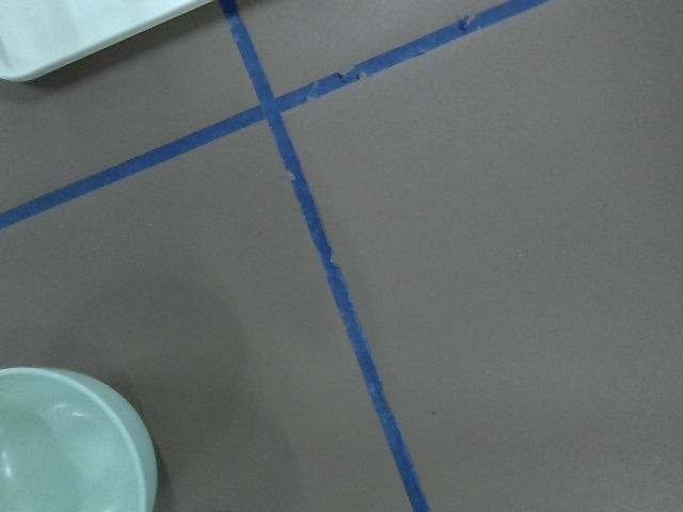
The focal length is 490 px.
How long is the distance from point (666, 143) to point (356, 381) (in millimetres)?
237

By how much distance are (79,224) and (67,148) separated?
0.166ft

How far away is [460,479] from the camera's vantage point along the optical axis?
0.301m

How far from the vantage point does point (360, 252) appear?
0.308 m

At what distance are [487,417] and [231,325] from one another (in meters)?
0.168

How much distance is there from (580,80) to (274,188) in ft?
0.653

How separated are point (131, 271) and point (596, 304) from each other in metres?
0.291

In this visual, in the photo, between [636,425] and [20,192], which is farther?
[20,192]

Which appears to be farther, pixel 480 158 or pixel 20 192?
pixel 20 192

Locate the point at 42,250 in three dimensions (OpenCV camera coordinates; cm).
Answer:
(-19.7, -0.3, 32.3)

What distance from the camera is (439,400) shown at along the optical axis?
0.303 meters

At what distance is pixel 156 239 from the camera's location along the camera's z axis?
31.8 centimetres

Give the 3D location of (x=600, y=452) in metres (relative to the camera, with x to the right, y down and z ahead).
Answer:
(0.155, 0.119, 0.296)

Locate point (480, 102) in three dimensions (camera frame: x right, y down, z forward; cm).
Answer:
(8.5, -9.4, 30.5)

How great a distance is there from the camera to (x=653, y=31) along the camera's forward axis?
0.978 ft

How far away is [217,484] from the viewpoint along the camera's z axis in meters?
0.312

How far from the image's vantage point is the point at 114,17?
1.050 feet

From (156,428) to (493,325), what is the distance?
22.2cm

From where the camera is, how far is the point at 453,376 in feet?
0.994

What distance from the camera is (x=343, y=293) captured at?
0.309 m
